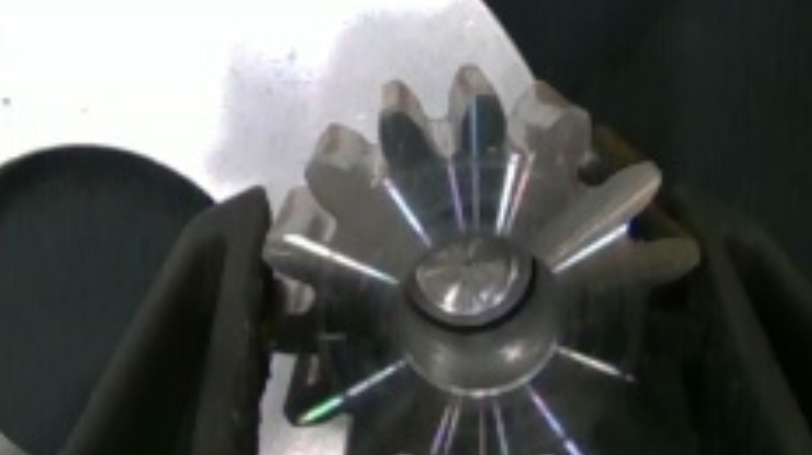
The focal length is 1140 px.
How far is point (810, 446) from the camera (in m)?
0.09
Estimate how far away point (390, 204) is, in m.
0.11
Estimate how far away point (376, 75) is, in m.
0.15
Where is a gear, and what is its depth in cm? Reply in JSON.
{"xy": [463, 264], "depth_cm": 10.6}
